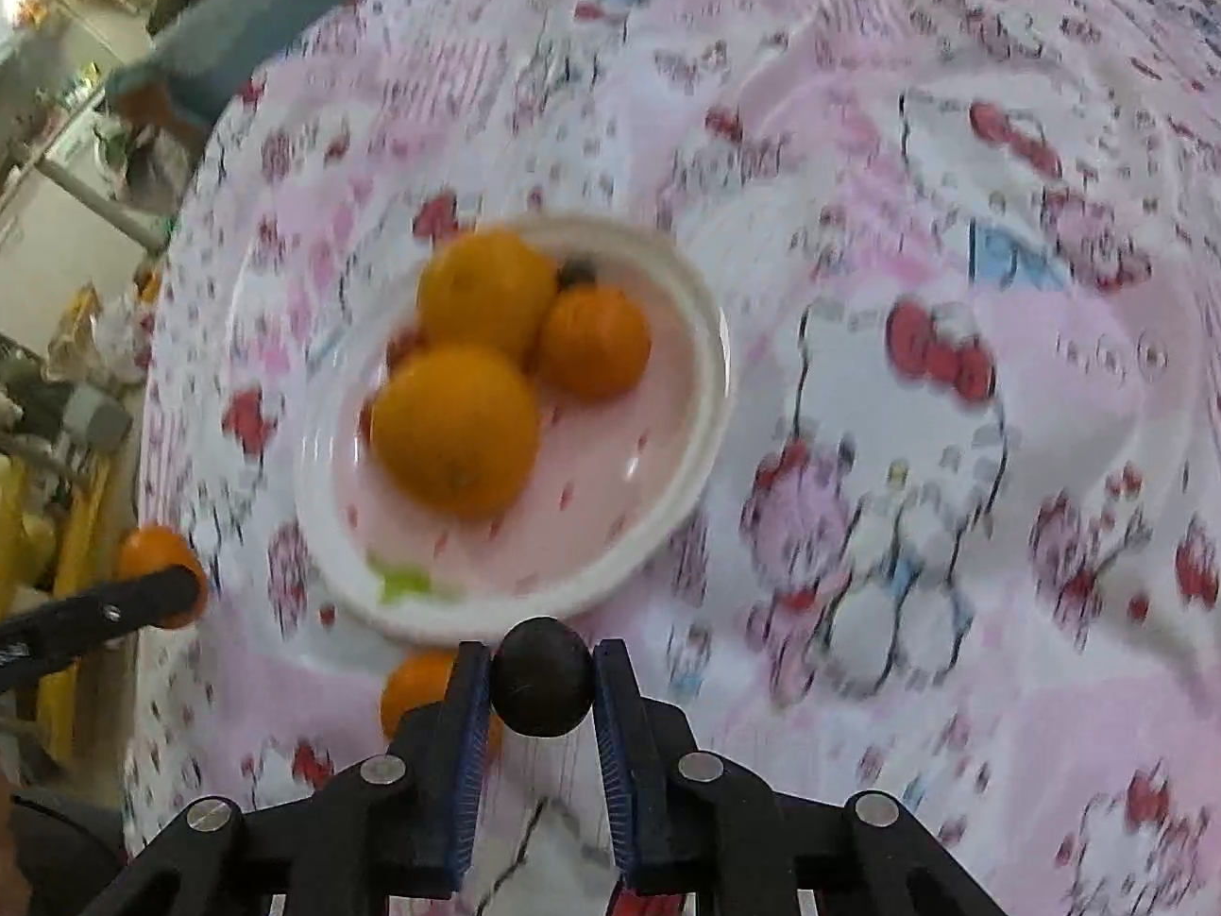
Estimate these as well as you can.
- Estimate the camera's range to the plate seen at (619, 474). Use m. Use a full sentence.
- From the viewpoint of this photo, the plate seen at (619, 474) is 0.218 metres away.
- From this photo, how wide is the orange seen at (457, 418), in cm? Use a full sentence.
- The orange seen at (457, 418) measures 6.3 centimetres across.
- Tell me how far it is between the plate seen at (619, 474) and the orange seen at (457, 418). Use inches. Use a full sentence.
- A straight line from the plate seen at (619, 474) to the orange seen at (457, 418) would be 2.5 inches long.
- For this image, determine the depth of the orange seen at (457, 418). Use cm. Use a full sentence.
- Measured from the camera, the orange seen at (457, 418) is 19.7 centimetres away.
